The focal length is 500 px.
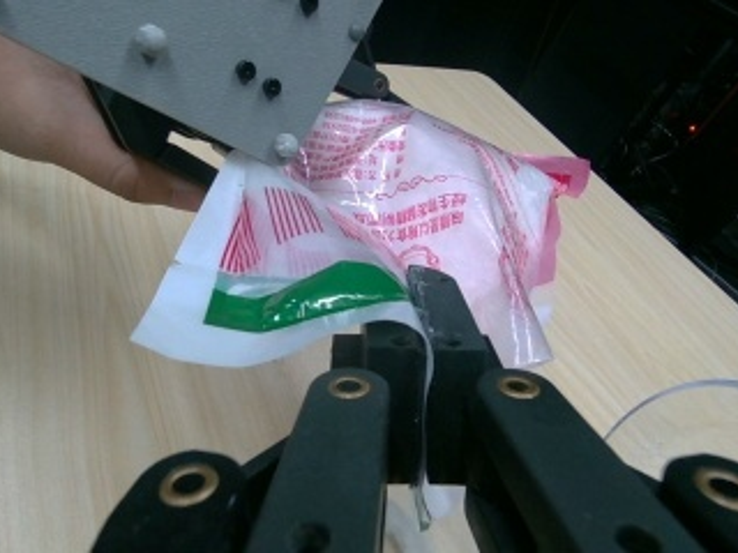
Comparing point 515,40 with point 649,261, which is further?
point 515,40

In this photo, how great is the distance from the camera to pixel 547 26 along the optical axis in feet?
4.872

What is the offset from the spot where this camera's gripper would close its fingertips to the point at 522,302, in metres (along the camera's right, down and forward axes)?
(0.038, 0.001, 0.036)

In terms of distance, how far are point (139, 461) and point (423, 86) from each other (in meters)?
0.535

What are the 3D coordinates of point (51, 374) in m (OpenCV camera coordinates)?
(-0.161, 0.050, 0.251)

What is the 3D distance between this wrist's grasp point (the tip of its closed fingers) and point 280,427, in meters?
0.180

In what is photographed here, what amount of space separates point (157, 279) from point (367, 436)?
27.9 cm

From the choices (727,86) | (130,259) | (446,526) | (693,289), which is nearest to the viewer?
(446,526)

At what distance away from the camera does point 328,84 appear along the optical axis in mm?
118

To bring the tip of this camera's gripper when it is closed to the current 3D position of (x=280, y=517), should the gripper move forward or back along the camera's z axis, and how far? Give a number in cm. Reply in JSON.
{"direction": "back", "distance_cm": 6.2}

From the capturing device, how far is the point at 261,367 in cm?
28.8

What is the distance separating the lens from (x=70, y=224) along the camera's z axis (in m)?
0.318

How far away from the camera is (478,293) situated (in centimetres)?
14.0

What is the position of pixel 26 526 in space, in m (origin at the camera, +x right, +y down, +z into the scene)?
(-0.143, 0.104, 0.205)

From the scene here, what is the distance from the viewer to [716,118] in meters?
1.789

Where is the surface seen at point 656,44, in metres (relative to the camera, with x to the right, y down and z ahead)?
(0.788, -0.637, 1.377)

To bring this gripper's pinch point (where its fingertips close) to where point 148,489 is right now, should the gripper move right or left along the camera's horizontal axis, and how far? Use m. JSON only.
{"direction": "left", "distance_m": 0.032}

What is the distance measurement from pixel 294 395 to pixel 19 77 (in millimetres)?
194

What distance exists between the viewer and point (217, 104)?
0.105 meters

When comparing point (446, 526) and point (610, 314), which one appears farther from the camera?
point (610, 314)

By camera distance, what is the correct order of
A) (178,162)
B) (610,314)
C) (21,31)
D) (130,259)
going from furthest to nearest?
(610,314) → (130,259) → (178,162) → (21,31)

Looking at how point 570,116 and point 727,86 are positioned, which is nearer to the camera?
point 570,116

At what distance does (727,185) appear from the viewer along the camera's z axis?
1.616m

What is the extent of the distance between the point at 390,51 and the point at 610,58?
25.20 inches

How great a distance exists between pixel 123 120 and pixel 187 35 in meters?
0.066

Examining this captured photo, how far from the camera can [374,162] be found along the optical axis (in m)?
0.141

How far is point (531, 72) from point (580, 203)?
4.009 feet
